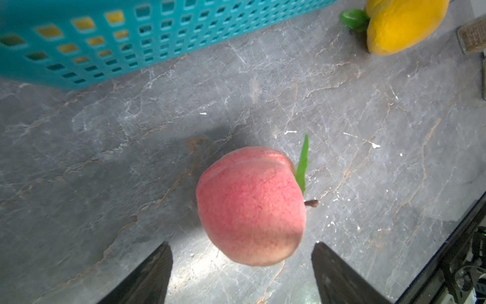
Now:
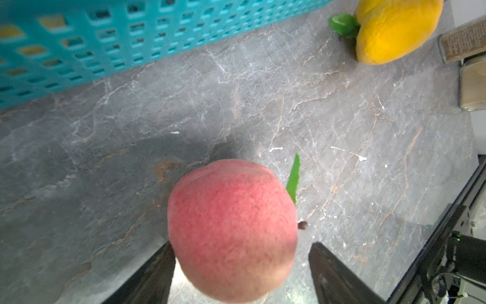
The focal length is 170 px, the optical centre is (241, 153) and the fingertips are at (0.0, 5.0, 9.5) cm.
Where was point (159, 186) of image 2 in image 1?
[190, 157]
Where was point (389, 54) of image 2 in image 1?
[399, 43]
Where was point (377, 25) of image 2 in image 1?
[385, 16]
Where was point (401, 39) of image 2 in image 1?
[411, 27]
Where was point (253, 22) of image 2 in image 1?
[261, 20]
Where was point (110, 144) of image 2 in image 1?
[152, 120]
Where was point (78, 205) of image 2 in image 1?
[128, 168]
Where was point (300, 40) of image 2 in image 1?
[312, 35]
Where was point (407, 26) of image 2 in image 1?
[416, 15]
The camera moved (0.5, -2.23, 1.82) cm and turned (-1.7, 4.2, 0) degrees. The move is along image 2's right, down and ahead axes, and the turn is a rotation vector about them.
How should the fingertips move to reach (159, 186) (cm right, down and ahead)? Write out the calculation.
Same point in image 1: (190, 157)
Lens distortion: small
Without the rotation = (190, 157) rotated by (1.7, -4.2, 0) degrees = (176, 152)
Shift in y = 152 - 186 = -34 px
Pixels from centre = 152 - 153 = -1 px
Depth = (focal length * move down - pixels from centre * move ahead) / shift = (170 * (-2.23) - (-1) * 1.82) / (-34) = (-379.1 - (-1.82)) / (-34) = -377.28 / (-34) = 11.1 cm
Right of the camera ≈ -5.3 cm
Down from the camera ≈ 2.0 cm
Offset = (right, down, depth) - fingertips = (-5.3, 2.0, 11.1) - (0.0, 5.0, 9.5) = (-5.3, -3.0, 1.6) cm
Between the fingers? no
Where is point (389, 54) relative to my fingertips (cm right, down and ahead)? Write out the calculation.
Same point in image 1: (399, 43)
Lens distortion: small, but non-square pixels can throw off triangulation
Depth ≈ 17.8 cm
Right of the camera ≈ 15.5 cm
Down from the camera ≈ -9.7 cm
Offset = (right, down, depth) - fingertips = (15.5, -9.7, 17.8) - (0.0, 5.0, 9.5) = (15.5, -14.7, 8.3) cm
Between the fingers? no
